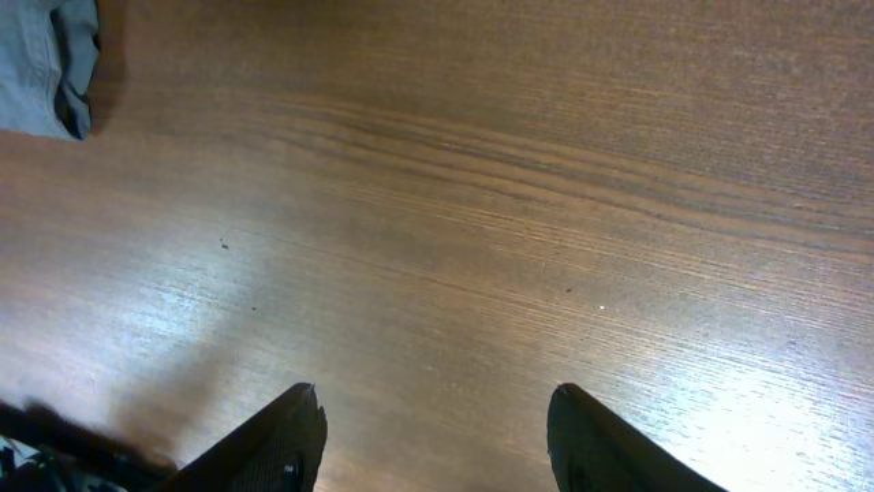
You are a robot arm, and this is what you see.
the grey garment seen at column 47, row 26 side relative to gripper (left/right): Left
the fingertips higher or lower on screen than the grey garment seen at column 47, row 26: Lower
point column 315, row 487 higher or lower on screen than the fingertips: Lower
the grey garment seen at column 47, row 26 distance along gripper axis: 27.6 centimetres
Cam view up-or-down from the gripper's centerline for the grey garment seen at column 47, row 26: Up
